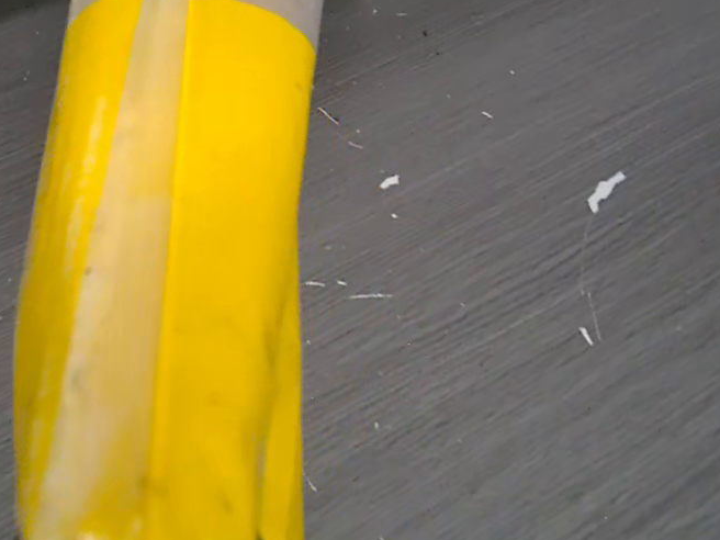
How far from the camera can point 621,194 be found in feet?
1.50

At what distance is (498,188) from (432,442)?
5.78 inches

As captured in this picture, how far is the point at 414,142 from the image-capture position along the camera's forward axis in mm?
455

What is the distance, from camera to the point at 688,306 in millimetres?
423

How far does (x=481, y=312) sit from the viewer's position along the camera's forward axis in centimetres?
40.0

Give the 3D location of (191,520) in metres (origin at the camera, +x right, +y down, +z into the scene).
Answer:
(-0.017, 0.023, 0.077)

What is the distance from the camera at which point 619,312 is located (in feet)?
1.36

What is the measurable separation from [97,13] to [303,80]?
39mm

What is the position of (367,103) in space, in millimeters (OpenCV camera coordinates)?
(3, -96, 467)

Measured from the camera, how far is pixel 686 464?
37.8 cm

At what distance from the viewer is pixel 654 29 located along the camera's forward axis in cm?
54.1

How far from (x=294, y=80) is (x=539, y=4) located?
0.46 meters

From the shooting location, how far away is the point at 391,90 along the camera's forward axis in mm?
476

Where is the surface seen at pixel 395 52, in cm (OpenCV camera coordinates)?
(2.2, -13.4, 49.8)

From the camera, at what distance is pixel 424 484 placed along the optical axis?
1.151 ft
